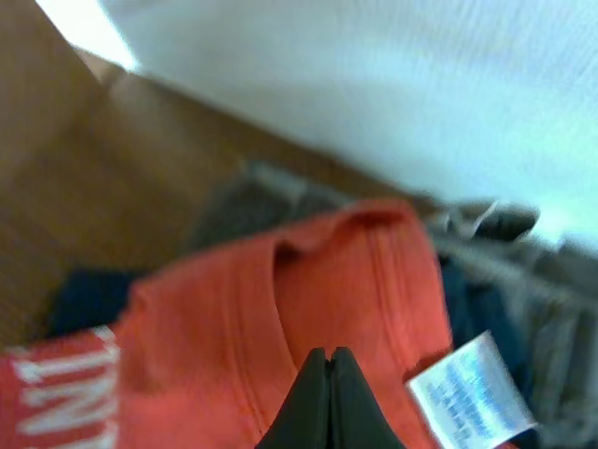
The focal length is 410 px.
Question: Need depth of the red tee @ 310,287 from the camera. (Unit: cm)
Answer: Looks like 17 cm.

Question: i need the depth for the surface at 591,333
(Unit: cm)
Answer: Estimated at 17 cm.

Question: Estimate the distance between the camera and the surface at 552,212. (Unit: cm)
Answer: 21 cm.

